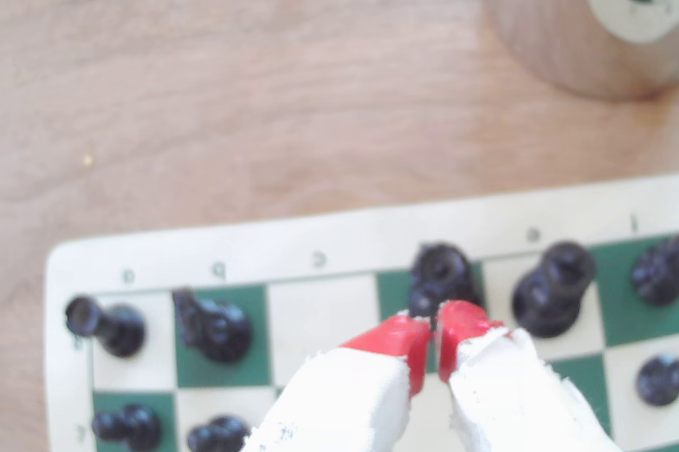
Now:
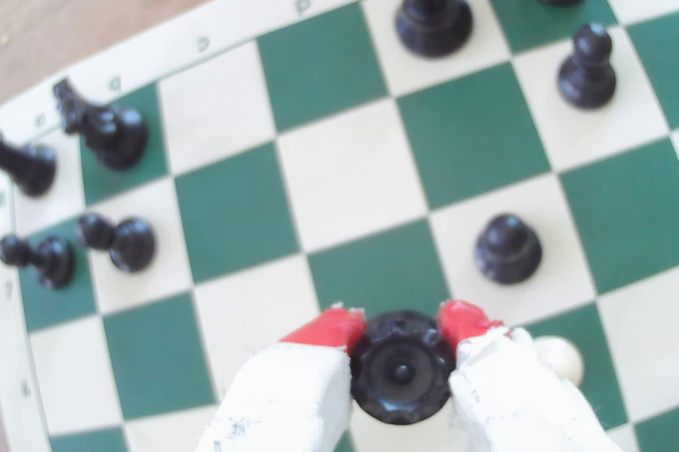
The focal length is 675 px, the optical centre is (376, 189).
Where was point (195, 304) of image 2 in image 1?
out of view
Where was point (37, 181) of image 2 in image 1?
[120, 341]
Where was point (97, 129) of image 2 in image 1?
[210, 337]
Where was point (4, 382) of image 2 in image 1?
out of view
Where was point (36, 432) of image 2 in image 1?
out of view
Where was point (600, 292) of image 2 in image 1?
out of view
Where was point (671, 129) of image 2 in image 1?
out of view
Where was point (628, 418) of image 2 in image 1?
out of view
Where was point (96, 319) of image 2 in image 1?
out of view
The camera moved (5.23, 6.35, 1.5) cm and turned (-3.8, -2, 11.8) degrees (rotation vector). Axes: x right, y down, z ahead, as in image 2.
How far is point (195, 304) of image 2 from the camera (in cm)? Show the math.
In image 1: out of view, so can't triangulate
Depth by eye ≈ 19.8 cm
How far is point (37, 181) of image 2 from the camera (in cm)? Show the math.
In image 1: (120, 341)
Lens distortion: too large to triangulate
Depth by eye ≈ 21.7 cm
